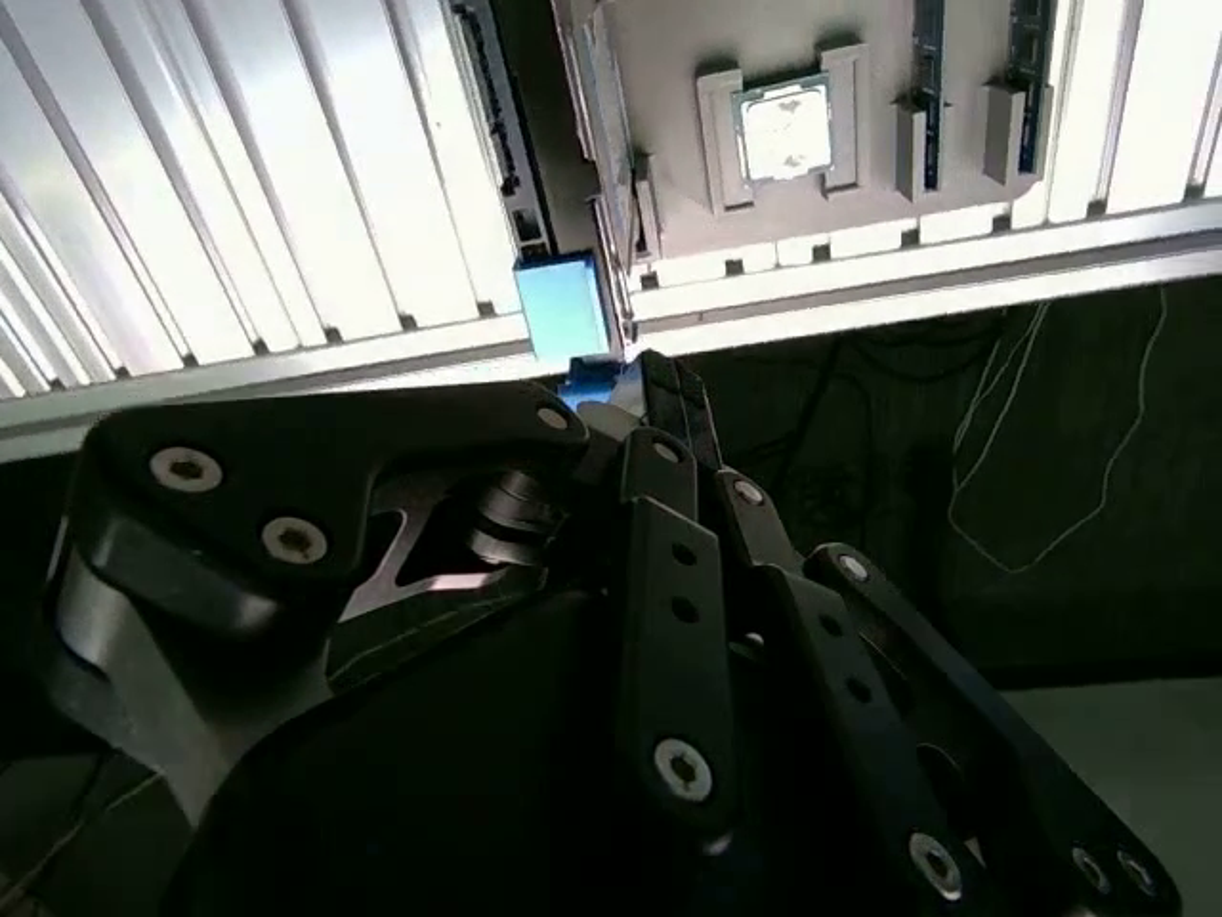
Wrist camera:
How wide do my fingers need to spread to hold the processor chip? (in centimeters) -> ~3.5 cm.
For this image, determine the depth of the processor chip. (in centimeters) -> ~29.4 cm.
